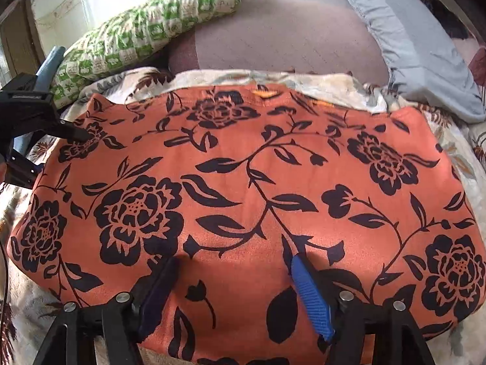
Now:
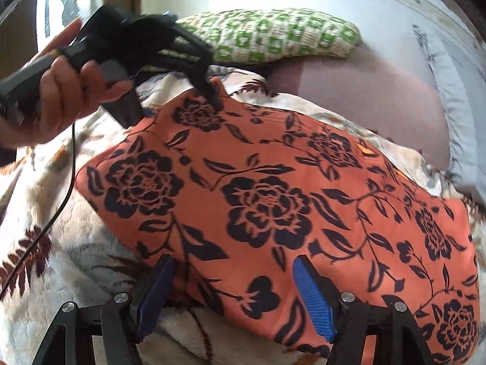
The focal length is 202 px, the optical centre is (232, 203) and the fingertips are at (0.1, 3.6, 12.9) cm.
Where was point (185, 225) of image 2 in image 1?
[67, 263]
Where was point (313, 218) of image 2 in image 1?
[184, 209]
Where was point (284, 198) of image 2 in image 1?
[151, 197]
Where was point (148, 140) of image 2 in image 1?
[40, 194]
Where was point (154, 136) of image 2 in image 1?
[45, 187]
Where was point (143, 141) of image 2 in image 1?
[37, 198]
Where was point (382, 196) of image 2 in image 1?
[287, 140]
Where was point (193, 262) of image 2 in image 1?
[80, 295]
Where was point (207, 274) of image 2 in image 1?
[92, 304]
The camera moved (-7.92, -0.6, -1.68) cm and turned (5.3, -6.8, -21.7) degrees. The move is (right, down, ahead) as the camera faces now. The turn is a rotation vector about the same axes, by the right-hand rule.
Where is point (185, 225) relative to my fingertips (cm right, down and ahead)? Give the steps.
Match in image 1: (67, 263)
Lens distortion: too large to triangulate
Depth ~ 13.2 cm
Right of the camera = (x - centre x) * depth / focal length = (185 - 232) * 13.2 / 202 = -3.1 cm
Down from the camera = (y - centre y) * depth / focal length = (225 - 203) * 13.2 / 202 = 1.4 cm
From the fingertips = (right, down, depth) - fingertips = (-3.1, 1.4, 13.2) - (0.1, 3.6, 12.9) = (-3.2, -2.2, 0.3) cm
Would the fingertips close on that exact spot? no
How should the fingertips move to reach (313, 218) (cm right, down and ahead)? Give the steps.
Match in image 1: (184, 209)
Lens distortion: small
With the camera's turn undone = (184, 209) rotated by (-5.3, 6.8, 21.7) degrees = (206, 214)
Parallax in x = 206 - 313 = -107 px
Pixels from centre = 206 - 232 = -26 px
Depth = (focal length * move right - pixels from centre * move ahead) / parallax = (202 * (-7.92) - (-26) * (-1.68)) / (-107) = (-1599.84 - 43.68) / (-107) = -1643.52 / (-107) = 15.4 cm
Right of the camera ~ 6.4 cm
Down from the camera ~ 1.2 cm
From the fingertips = (right, down, depth) - fingertips = (6.4, 1.2, 15.4) - (0.1, 3.6, 12.9) = (6.3, -2.4, 2.5) cm
Would the fingertips close on that exact spot? no
